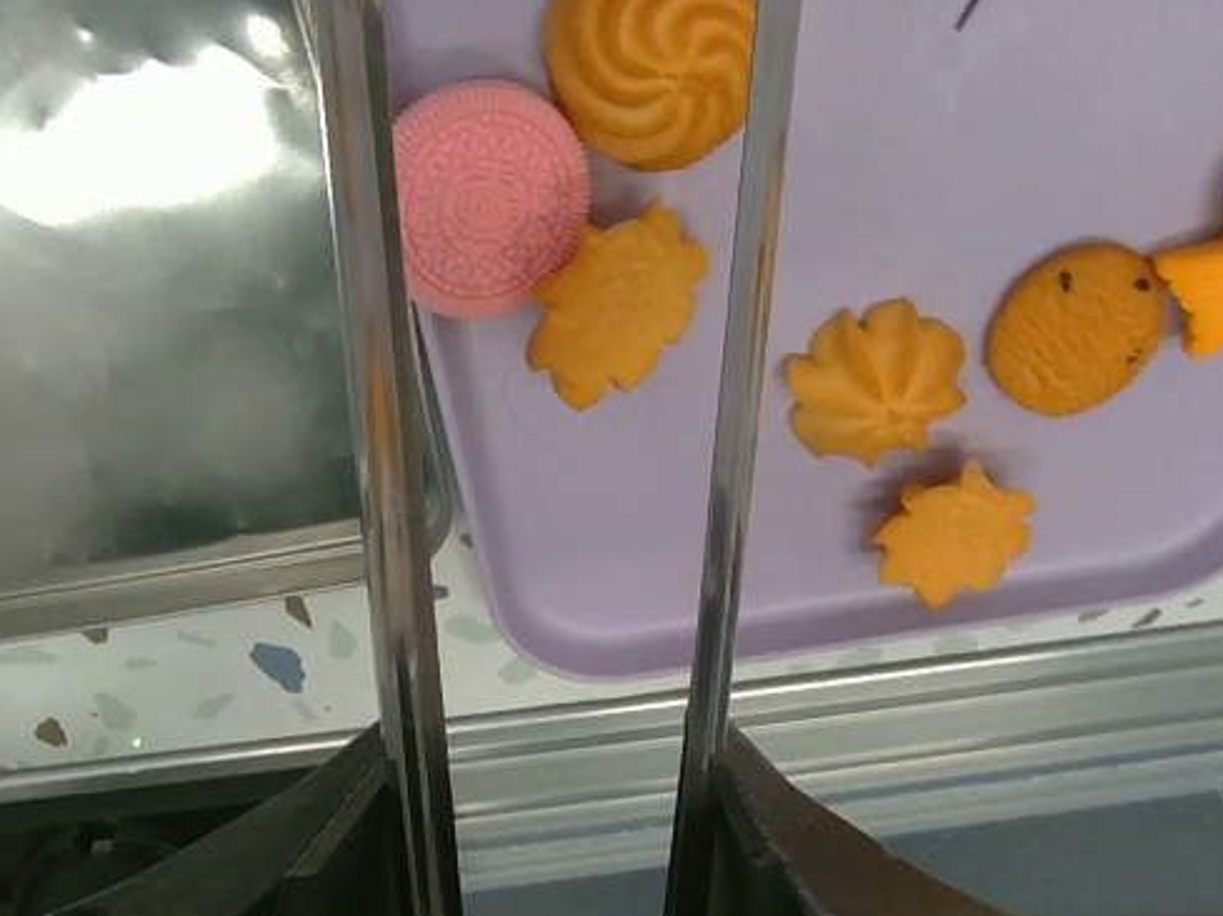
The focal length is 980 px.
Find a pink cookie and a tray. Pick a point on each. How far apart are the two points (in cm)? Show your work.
Pink cookie: at (493, 188), depth ≈ 18.2 cm
Tray: at (1094, 103), depth ≈ 19.7 cm
Offset across the image ≈ 12.3 cm
Depth offset = 19.7 − 18.2 = 1.5 cm
Total distance = √(offset across the image² + depth offset²) = √(12.3² + 1.5²) = 12.4 cm
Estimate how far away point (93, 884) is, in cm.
28.2
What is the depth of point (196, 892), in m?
0.077
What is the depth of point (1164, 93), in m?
0.198
